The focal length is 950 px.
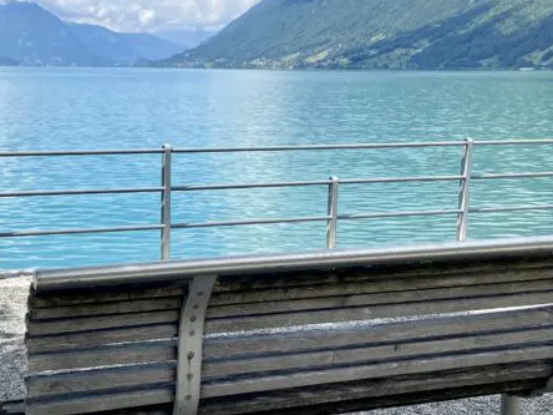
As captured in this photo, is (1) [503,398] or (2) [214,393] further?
(1) [503,398]

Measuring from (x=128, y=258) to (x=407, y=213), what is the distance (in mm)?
8410

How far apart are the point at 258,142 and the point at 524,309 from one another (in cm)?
3959

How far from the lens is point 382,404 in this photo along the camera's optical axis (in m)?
3.48

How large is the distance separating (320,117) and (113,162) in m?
29.4

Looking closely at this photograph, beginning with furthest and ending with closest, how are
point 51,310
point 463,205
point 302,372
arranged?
point 463,205
point 302,372
point 51,310

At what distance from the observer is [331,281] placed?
3.01 meters

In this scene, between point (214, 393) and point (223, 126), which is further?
point (223, 126)

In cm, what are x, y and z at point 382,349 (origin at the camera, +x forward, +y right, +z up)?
(334, 37, -49)

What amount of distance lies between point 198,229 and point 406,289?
19.5 metres

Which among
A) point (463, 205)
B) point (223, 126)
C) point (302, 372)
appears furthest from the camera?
point (223, 126)

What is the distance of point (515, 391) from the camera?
152 inches

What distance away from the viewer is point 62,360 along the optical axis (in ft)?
9.10

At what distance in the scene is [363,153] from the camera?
3860 centimetres

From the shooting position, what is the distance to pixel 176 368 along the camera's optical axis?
3.00 metres

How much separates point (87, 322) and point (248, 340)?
59 cm

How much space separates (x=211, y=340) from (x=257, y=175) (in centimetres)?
2708

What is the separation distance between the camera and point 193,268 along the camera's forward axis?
8.93 ft

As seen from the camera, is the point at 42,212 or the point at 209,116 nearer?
the point at 42,212

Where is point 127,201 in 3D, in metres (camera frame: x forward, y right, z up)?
(26.57, -4.18, 0.17)

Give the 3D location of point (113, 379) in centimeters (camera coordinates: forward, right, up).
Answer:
(290, -50, -53)

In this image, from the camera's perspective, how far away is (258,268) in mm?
2828

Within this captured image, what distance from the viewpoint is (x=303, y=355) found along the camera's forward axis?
3.21 metres
